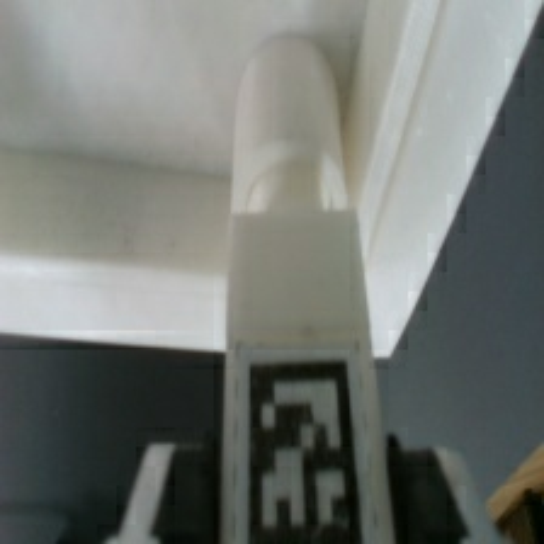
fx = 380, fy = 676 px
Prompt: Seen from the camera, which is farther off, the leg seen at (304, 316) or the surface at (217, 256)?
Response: the surface at (217, 256)

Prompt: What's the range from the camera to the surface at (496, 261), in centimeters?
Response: around 16.9 centimeters

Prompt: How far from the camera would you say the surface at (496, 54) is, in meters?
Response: around 0.086 meters

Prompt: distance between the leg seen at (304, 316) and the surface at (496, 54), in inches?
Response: around 2.2 inches

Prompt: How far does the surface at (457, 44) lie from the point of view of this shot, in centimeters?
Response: around 8.5 centimeters

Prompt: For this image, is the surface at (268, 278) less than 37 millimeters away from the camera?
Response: nope

